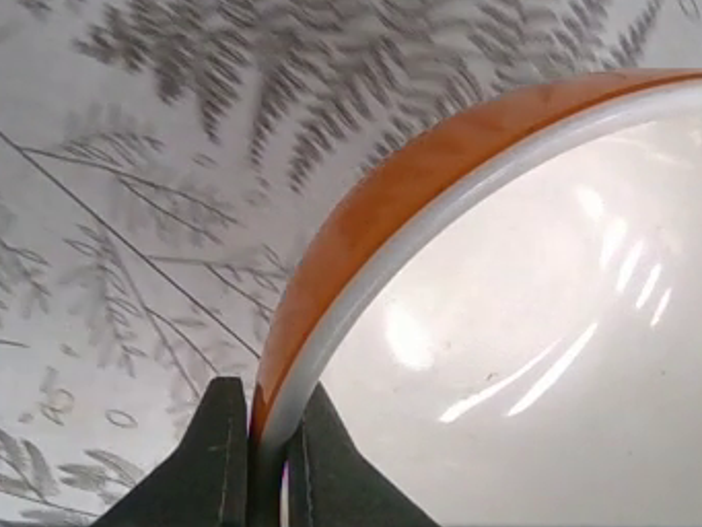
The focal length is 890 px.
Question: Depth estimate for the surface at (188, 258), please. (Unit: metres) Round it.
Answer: The surface at (188, 258) appears at a camera distance of 0.23 m.

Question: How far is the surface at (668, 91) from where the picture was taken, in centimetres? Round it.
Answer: The camera is separated from the surface at (668, 91) by 11 cm.

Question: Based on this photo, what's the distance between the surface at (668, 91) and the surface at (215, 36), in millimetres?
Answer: The 3D distance between the surface at (668, 91) and the surface at (215, 36) comes to 129 mm.

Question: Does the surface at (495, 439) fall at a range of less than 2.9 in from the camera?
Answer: no

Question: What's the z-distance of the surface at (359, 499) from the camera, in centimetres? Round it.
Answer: The surface at (359, 499) lies at roughly 9 cm from the camera.

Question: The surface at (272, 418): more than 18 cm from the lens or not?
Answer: no

